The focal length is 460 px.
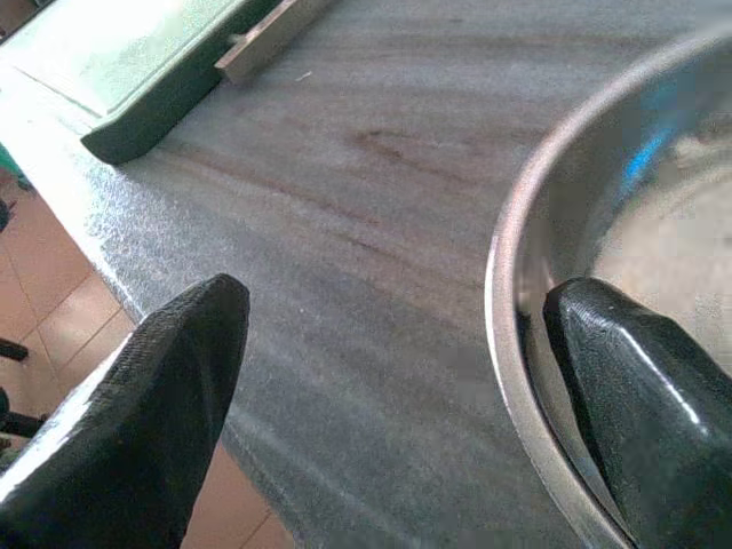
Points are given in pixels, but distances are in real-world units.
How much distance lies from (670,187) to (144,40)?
29.3 cm

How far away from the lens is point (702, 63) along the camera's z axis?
0.115 metres

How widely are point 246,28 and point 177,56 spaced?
0.043m

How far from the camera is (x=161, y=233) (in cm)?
19.8

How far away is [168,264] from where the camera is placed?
7.25 inches

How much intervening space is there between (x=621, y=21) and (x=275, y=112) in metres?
0.142

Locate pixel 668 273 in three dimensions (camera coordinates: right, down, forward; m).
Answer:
(0.072, 0.001, 0.109)

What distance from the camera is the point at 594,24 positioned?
0.160m

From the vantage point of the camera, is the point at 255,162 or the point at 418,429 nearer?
the point at 418,429

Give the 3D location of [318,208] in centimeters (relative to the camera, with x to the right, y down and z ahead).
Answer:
(-1.7, -2.2, 16.6)

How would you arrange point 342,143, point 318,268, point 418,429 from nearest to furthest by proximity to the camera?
point 418,429, point 318,268, point 342,143

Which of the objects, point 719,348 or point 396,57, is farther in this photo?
point 396,57

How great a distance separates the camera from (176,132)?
0.244 m

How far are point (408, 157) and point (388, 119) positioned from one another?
25 millimetres

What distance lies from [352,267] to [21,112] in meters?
0.368

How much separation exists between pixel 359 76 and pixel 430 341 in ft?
0.438

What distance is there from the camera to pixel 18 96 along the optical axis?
32.2 centimetres

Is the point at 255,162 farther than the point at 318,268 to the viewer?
Yes

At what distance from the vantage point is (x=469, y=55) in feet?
0.590

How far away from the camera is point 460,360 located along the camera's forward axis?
115 mm

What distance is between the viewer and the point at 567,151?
11.4 centimetres

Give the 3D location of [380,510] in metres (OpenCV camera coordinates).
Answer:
(0.004, 0.055, 0.104)

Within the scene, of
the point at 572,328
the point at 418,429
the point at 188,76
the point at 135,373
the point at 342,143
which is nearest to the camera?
the point at 135,373
